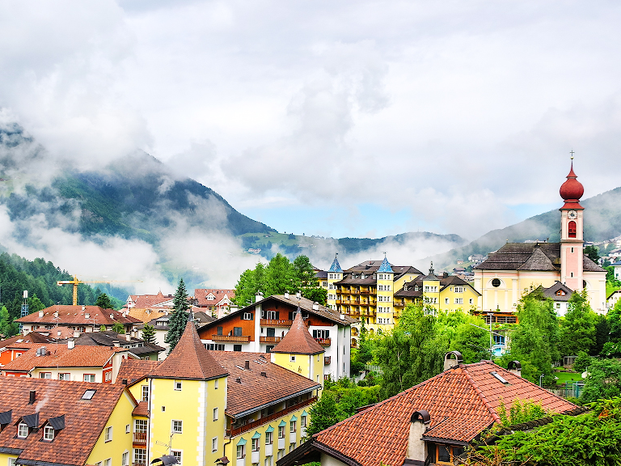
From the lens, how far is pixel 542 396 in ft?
80.0

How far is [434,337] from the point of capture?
5129 cm

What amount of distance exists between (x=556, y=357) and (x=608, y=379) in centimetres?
1828

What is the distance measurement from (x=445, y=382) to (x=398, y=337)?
23818 mm

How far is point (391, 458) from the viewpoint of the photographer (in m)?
20.3

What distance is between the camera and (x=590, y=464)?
15360 millimetres

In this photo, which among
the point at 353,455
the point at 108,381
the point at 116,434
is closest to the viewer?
the point at 353,455

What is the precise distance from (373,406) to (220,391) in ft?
64.7

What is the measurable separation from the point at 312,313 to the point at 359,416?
46721 mm

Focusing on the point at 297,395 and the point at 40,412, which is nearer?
the point at 40,412

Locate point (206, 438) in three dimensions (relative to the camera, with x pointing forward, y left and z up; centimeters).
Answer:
(3937, 607, -1198)

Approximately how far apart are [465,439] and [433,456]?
1.22 metres

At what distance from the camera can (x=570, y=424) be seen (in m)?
16.5

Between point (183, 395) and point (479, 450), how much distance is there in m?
25.8

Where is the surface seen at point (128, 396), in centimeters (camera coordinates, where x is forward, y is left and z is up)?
(4136, 1125, -1006)

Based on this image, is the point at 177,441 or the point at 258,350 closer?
the point at 177,441

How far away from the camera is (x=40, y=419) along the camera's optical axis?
130ft

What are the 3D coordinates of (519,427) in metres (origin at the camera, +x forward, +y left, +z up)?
(18.90, -5.74, -5.35)

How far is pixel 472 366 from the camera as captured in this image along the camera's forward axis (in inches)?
960

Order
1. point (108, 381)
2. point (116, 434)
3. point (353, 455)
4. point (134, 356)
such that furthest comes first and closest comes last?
point (134, 356) > point (108, 381) > point (116, 434) > point (353, 455)

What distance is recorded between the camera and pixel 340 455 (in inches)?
827

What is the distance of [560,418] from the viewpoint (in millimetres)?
17333

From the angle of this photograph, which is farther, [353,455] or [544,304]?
[544,304]
